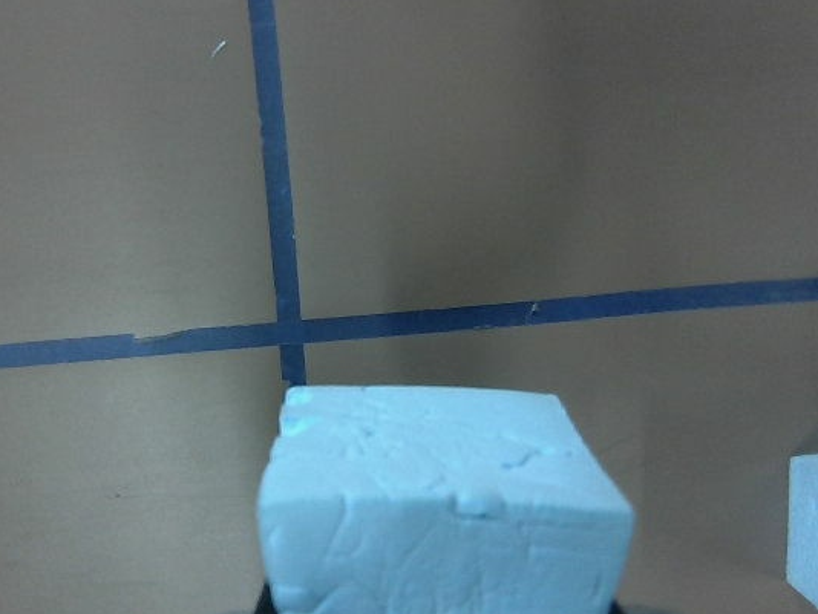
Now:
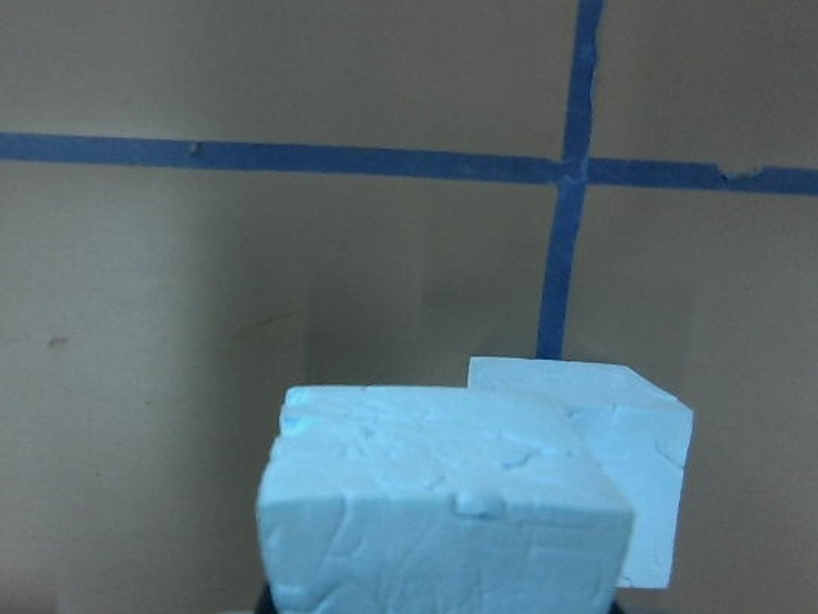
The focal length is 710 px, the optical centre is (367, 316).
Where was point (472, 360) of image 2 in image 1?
[793, 460]
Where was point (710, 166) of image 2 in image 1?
out of view
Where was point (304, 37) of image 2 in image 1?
[624, 199]
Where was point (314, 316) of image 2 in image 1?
[647, 437]
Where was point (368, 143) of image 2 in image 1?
[686, 282]
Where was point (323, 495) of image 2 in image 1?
moved
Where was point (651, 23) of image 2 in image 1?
out of view
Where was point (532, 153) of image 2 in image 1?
out of view
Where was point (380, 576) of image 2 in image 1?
moved
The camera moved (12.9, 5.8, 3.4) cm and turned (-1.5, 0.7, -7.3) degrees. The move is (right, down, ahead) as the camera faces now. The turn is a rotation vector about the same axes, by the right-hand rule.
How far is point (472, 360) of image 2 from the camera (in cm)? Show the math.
Match in image 1: (793, 460)
Lens distortion: small
Corrected for the turn = (793, 460) rotated by (1.5, -0.7, 7.3) degrees = (759, 491)
Shift in x = 759 - 472 = 287 px
Pixels from centre = 759 - 367 = 392 px
Depth = (focal length × move right - pixels from centre × move ahead) / shift = (710 × 12.9 - 392 × 3.4) / 287 = (9159 - 1332.8) / 287 = 7826.2 / 287 = 27.3 cm
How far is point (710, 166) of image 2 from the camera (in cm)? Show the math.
Match in image 1: out of view, so can't triangulate
Depth ≈ 26.4 cm
